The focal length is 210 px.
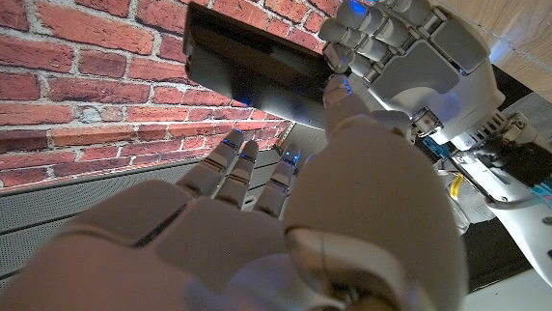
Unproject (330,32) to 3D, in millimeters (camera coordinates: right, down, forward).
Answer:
(43, -89, 170)

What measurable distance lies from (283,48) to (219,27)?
2.04 inches

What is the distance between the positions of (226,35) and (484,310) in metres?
2.277

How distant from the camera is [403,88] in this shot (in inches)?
8.31

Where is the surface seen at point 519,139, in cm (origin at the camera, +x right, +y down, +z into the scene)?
(19.9, -1.2, 17.1)

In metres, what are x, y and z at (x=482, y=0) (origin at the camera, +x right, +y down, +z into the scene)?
(0.355, -0.246, 0.368)

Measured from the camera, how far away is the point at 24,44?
0.401 metres

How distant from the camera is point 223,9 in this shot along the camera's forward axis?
55.8cm

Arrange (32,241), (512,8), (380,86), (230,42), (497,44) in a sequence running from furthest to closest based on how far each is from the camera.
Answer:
(32,241), (497,44), (512,8), (380,86), (230,42)

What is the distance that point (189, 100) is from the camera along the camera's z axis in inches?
27.67

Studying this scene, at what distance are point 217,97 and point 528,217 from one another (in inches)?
29.72

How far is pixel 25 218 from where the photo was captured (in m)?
1.039

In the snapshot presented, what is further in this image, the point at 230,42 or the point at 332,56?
the point at 332,56

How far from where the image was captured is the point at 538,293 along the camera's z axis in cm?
127.9

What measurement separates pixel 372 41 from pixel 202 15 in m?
0.148

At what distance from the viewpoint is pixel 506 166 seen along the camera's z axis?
6.37 inches

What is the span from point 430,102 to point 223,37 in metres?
0.197

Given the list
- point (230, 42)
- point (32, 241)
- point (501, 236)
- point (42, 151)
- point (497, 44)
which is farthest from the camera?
point (501, 236)

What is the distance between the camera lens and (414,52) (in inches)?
7.81

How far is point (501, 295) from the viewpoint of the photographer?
1.404m

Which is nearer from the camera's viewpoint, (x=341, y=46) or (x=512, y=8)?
(x=341, y=46)

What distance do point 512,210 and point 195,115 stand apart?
0.779m
